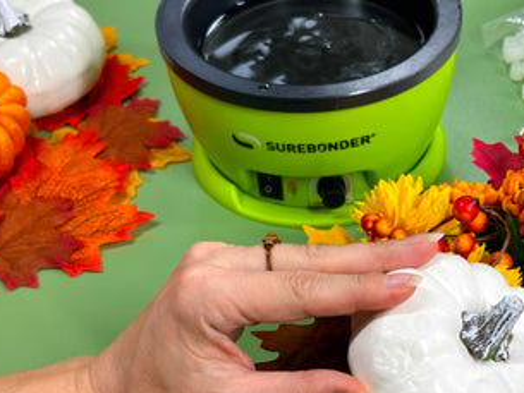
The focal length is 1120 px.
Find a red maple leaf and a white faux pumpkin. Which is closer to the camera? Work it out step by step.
Red maple leaf: pixel (83, 194), depth ≈ 72.8 cm
White faux pumpkin: pixel (450, 374), depth ≈ 50.1 cm
Compare the depths: 50.1 < 72.8
Closer to the camera: white faux pumpkin
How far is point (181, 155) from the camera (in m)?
0.778
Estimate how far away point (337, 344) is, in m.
0.578
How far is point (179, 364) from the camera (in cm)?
51.0
